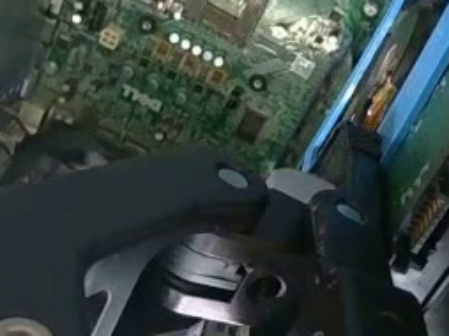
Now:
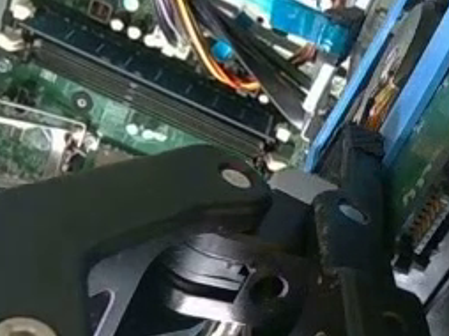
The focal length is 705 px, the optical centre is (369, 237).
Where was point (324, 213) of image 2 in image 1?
on the gripper
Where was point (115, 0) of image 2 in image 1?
out of view
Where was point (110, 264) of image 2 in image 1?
on the gripper
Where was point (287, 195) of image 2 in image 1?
on the gripper
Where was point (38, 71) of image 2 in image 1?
out of view
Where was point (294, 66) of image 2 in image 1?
out of view
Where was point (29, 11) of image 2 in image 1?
out of view
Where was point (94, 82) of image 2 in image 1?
out of view
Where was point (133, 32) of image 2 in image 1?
out of view
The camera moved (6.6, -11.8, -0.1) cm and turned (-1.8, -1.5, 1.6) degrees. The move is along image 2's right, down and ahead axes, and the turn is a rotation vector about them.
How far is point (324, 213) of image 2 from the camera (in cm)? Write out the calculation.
Match in image 1: it moves with the camera, so can't triangulate
Estimated depth ≈ 11.7 cm
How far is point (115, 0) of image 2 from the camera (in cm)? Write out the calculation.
Match in image 1: out of view, so can't triangulate
Estimated depth ≈ 35.4 cm
